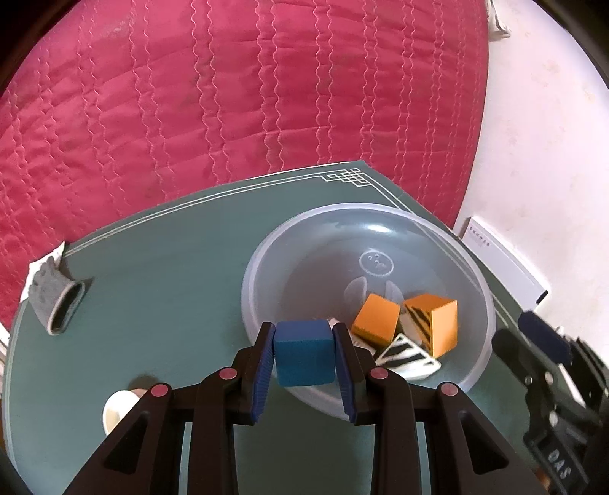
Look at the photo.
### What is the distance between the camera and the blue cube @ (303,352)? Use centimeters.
10.5 centimeters

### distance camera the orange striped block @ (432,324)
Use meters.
0.149 meters

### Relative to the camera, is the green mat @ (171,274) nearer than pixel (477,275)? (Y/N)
N

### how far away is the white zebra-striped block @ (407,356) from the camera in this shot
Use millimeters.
140 millimeters

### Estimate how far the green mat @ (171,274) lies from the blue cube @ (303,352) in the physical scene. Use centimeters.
20.0 centimeters

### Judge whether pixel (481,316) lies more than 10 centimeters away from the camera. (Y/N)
Y

